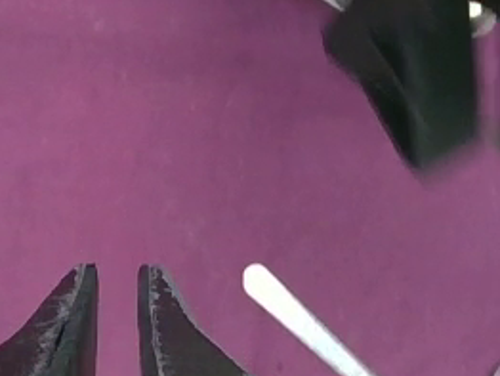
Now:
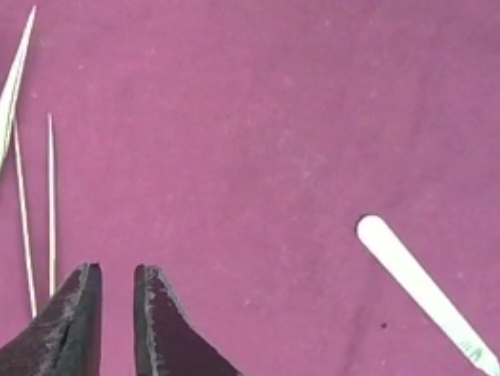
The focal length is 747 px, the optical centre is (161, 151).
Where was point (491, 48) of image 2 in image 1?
[335, 115]
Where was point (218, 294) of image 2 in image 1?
[125, 353]
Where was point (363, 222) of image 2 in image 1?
[248, 272]
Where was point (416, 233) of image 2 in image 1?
[295, 281]
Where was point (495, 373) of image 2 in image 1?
out of view
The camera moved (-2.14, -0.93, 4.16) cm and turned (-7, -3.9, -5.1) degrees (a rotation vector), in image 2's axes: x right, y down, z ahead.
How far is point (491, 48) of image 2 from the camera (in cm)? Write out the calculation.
Match in image 1: (335, 115)
Lens distortion: small
With the camera's turn undone = (335, 115) rotated by (7, 3.9, 5.1) degrees = (399, 40)
Parallax in x = 399 - 491 = -92 px
Pixels from centre = 399 - 161 = 238 px
Depth = (focal length * move right - pixels from centre * move ahead) / parallax = (747 * (-2.14) - 238 * 4.16) / (-92) = (-1598.58 - 990.08) / (-92) = -2588.66 / (-92) = 28.1 cm
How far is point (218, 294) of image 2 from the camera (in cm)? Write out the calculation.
Match in image 1: (125, 353)
Lens distortion: small
With the camera's turn undone = (125, 353) rotated by (7, 3.9, 5.1) degrees = (163, 256)
Parallax in x = 163 - 218 = -55 px
Pixels from centre = 163 - 161 = 2 px
Depth = (focal length * move right - pixels from centre * move ahead) / parallax = (747 * (-2.14) - 2 * 4.16) / (-55) = (-1598.58 - 8.32) / (-55) = -1606.9 / (-55) = 29.2 cm
